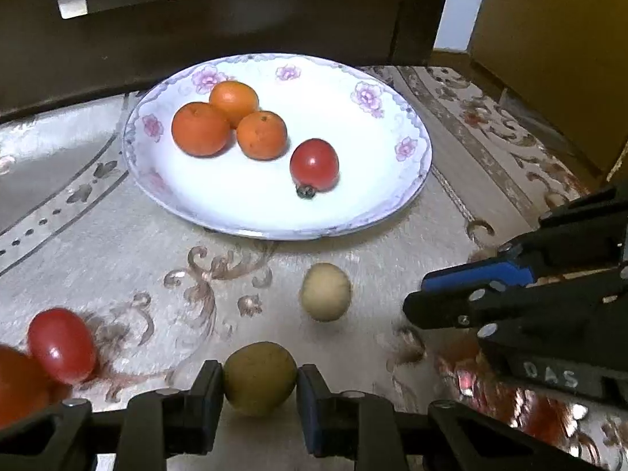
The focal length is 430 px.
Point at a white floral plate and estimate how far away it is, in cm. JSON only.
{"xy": [371, 219], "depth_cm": 19.2}
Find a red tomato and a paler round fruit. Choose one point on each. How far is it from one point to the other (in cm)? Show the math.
Red tomato: at (314, 163), depth: about 22.2 cm
Paler round fruit: at (325, 299), depth: about 17.2 cm
Offset across the image: about 7.0 cm
Depth offset = 22.2 - 17.2 = 5.0 cm
Distance = sqrt(offset across the image^2 + depth offset^2) = sqrt(7.0^2 + 5.0^2) = 8.6 cm
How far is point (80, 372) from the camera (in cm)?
16.3
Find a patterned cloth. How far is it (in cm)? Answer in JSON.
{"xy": [26, 230], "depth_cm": 22.4}
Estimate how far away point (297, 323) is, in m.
0.197
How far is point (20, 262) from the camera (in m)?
0.210
